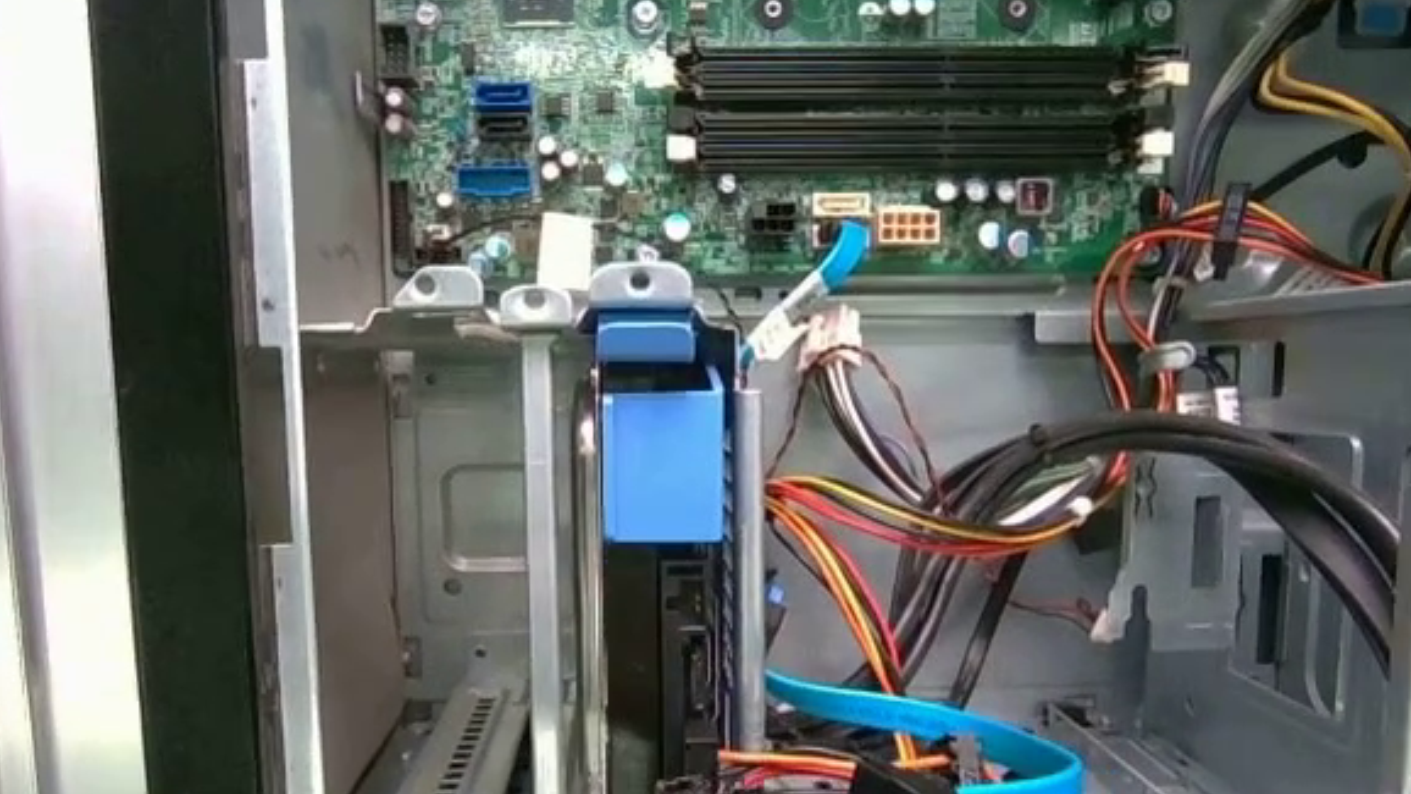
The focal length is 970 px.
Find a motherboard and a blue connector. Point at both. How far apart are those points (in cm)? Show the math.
Motherboard: at (721, 69), depth ≈ 28.8 cm
Blue connector: at (496, 179), depth ≈ 29.4 cm
Gap across the image ≈ 7.5 cm
Depth gap = 29.4 - 28.8 = 0.6 cm
Straight-line distance = √(gap across the image² + depth gap²) = √(7.5² + 0.6²) = 7.5 cm
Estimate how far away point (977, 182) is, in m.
0.290
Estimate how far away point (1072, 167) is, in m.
0.297
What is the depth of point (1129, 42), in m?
0.287
